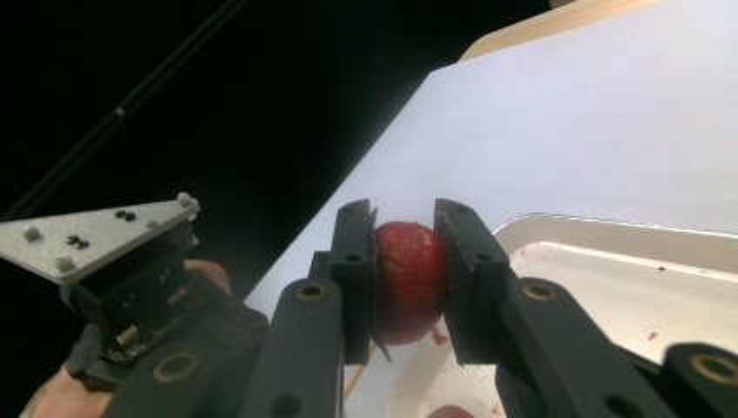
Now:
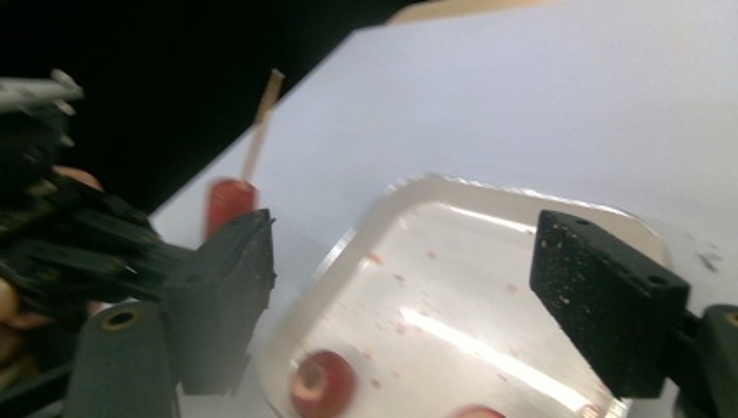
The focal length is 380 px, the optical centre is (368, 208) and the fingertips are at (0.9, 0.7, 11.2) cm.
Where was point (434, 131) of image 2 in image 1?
[529, 165]
